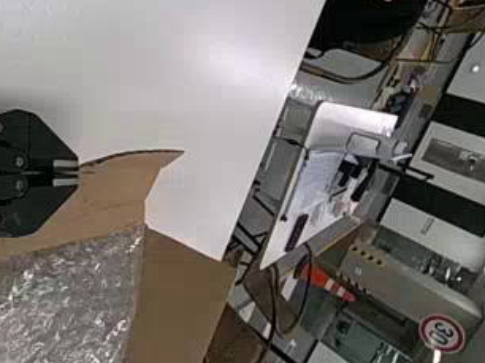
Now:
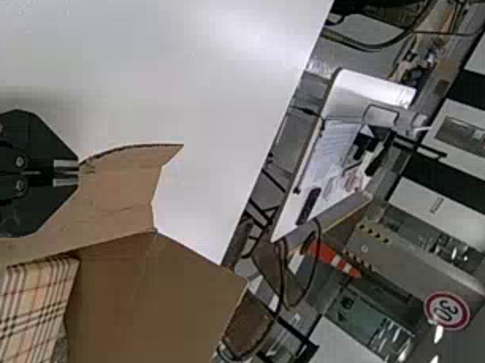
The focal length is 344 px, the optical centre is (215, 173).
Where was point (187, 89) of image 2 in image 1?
[169, 135]
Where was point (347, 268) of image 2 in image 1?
[341, 292]
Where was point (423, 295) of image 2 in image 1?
[419, 318]
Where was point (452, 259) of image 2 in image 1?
[446, 279]
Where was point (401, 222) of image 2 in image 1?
[394, 243]
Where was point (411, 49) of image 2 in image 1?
[393, 76]
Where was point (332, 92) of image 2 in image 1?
[314, 123]
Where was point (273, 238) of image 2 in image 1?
[262, 265]
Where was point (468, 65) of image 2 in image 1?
[450, 89]
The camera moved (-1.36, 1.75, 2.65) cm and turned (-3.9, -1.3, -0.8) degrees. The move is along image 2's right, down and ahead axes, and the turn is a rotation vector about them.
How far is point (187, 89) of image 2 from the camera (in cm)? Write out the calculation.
Match in image 1: (169, 135)
Lens distortion: small
Without the rotation = (169, 135) rotated by (3.9, 1.3, 0.8) degrees = (177, 111)
Disparity in y = 111 - 89 = 22 px
Pixels from centre = 111 - 173 = -62 px
Depth = (focal length * move down - pixels from centre * move ahead) / disparity = (344 * 1.75 - (-62) * 2.65) / 22 = (602 - (-164.3)) / 22 = 766.3 / 22 = 34.8 cm
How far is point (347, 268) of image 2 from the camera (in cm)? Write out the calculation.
Match in image 1: (341, 292)
Lens distortion: small
Without the rotation = (341, 292) rotated by (3.9, 1.3, 0.8) degrees = (346, 269)
Disparity in x = 346 - 347 = -1 px, too small to triangulate
Depth by eye ≈ 457.4 cm
